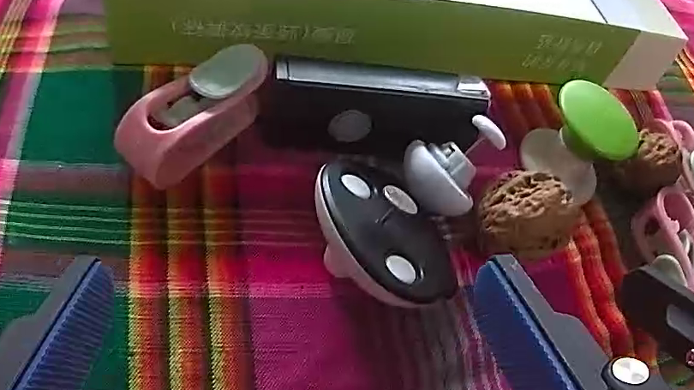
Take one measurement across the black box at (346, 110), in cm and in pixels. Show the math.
Actual size ≈ 6.6 cm
Edges: (258, 100), (474, 125)
Size in the image = √((474 - 258)² + (125 - 100)²) = 217 px
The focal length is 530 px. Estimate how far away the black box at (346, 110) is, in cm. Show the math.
Depth = focal length × actual size / size in the image = 530 × 6.6 / 217 = 16.1 cm
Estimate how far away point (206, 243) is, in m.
0.139
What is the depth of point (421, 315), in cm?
13.4
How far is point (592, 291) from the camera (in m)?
0.144
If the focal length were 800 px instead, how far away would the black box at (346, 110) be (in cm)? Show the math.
Depth = focal length × actual size / size in the image = 800 × 6.6 / 217 = 24.3 cm
